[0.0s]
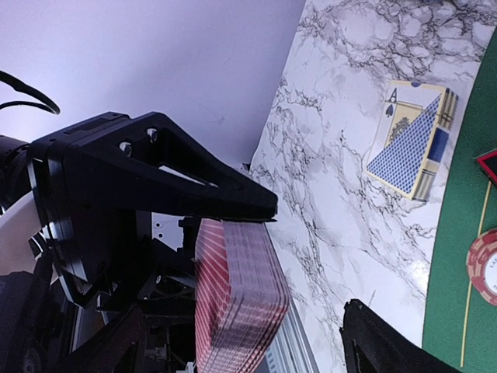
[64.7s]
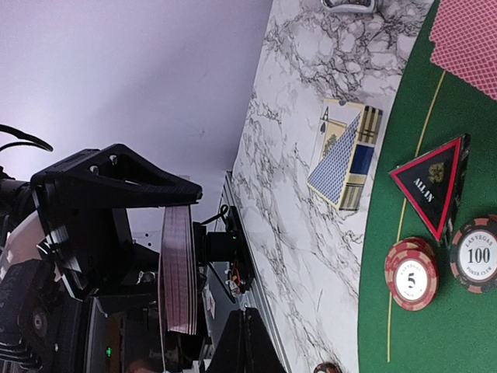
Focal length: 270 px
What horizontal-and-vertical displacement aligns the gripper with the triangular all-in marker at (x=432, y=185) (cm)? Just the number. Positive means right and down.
(11.4, -2.9)

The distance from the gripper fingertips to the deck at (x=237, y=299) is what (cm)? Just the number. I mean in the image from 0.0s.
3.2

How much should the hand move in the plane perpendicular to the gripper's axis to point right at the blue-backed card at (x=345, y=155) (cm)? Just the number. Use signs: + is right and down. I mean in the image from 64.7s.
(8.5, -1.8)

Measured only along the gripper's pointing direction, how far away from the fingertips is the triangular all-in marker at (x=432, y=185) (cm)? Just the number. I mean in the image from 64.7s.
5.8

